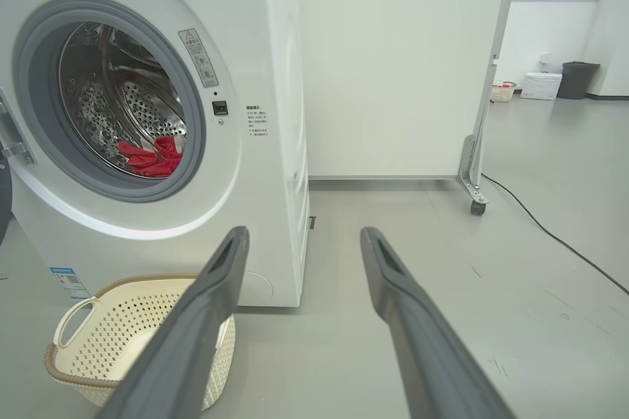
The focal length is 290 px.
will need to grip the black bin, how wide is it
Report lengths in m. Just the number.
0.21
Which of the two, the black bin or the white panel, is further from the camera?
black bin
